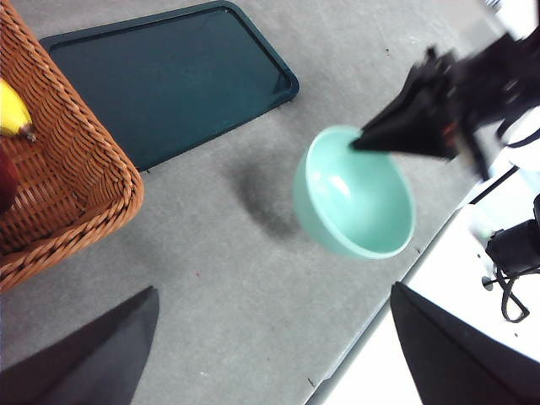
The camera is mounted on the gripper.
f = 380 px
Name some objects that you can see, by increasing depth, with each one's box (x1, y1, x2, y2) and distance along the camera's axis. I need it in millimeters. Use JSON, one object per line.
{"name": "dark red fruit", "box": [0, 145, 19, 213], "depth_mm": 255}
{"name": "yellow banana", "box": [0, 78, 35, 142], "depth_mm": 289}
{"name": "brown wicker basket", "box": [0, 0, 143, 292], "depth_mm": 318}
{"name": "dark green tray", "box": [40, 1, 299, 170], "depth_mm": 413}

